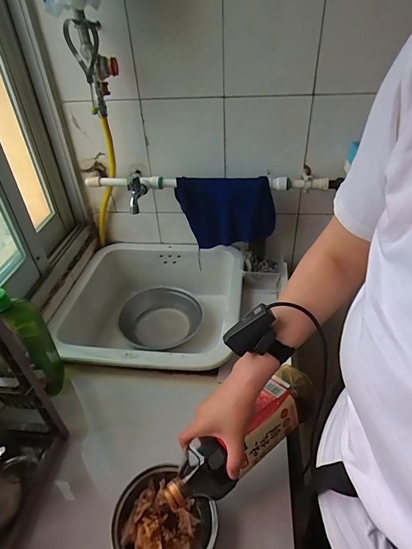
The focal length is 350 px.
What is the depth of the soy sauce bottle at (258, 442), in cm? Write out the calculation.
Opposite edges: (171, 506), (305, 375)
Physical size ≈ 27.5 cm
Size in the image = sqrt((305 - 171)^2 + (506 - 375)^2) = 187 px
Depth = focal length * physical size / size in the image = 350 * 27.5 / 187 = 51.5 cm
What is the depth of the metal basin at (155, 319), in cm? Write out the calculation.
Opposite edges: (118, 318), (202, 318)
Physical size ≈ 24.0 cm
Size in the image = 202 - 118 = 84 px
Depth = focal length * physical size / size in the image = 350 * 24.0 / 84 = 100.0 cm
